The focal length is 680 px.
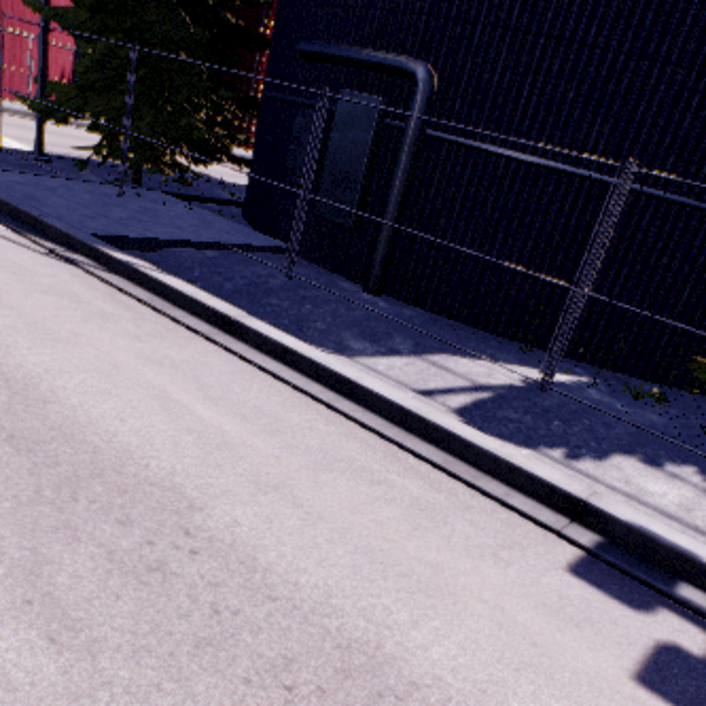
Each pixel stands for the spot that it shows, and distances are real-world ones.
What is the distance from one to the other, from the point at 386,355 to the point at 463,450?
12.0 feet

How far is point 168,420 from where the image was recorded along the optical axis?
6237 millimetres

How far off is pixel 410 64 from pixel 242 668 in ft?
36.9

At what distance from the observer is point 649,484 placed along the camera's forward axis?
8.01 m

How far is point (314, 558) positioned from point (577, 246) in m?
9.05

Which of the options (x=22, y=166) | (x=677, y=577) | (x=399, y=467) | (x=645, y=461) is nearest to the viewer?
(x=677, y=577)

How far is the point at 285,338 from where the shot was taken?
8.64 m

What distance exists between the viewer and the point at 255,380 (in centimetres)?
779

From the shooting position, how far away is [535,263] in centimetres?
1234

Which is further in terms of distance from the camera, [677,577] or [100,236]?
[100,236]

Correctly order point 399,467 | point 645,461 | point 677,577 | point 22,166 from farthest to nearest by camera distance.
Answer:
1. point 22,166
2. point 645,461
3. point 399,467
4. point 677,577

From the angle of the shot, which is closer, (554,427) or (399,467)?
(399,467)

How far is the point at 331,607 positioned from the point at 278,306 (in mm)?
7921

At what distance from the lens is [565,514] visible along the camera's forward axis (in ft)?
20.5

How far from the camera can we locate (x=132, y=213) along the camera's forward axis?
14.4m

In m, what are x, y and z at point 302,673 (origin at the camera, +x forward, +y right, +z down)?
(3.56, -0.29, 1.80)

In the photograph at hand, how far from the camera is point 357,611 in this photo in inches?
166

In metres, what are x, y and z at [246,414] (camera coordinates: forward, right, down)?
(6.82, -1.07, 0.66)

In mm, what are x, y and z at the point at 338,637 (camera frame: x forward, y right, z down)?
(3925, -90, 1750)

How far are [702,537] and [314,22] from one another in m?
12.4

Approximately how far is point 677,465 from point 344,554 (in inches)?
216

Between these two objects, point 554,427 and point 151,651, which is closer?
point 151,651

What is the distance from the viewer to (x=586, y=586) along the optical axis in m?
5.22
